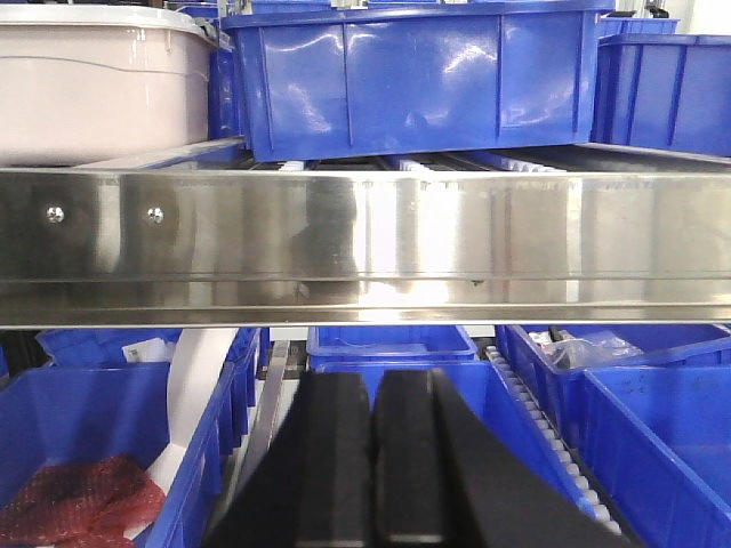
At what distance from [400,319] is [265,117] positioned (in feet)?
1.338

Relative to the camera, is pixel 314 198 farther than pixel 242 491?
Yes

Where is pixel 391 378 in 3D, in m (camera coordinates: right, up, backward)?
(0.004, -0.026, -0.114)

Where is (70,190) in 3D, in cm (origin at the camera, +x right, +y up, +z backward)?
(-17.1, 3.5, -32.7)

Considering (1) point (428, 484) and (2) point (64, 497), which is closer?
(1) point (428, 484)

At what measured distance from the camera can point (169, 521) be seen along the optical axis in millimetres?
616

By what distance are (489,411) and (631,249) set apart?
0.663 m

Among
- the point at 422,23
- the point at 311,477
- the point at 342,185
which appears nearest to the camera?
the point at 311,477

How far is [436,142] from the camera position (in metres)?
0.708

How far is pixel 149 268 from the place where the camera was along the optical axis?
0.343m

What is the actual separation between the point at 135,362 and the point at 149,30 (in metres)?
0.574

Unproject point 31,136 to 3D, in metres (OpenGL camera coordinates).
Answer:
(-0.330, 0.112, -0.558)

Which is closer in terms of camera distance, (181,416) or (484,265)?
(484,265)

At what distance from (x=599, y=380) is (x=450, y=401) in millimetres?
907

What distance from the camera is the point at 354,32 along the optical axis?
0.659m

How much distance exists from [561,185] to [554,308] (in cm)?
8.1

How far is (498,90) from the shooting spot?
68.8cm

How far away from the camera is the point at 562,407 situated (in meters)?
0.939

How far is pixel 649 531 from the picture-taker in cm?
76.7

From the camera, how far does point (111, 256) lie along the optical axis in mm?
339

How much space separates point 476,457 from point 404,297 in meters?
0.277

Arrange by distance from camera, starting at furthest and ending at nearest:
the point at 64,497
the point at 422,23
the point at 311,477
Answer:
the point at 64,497 → the point at 422,23 → the point at 311,477

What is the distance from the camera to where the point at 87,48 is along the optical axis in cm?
53.2
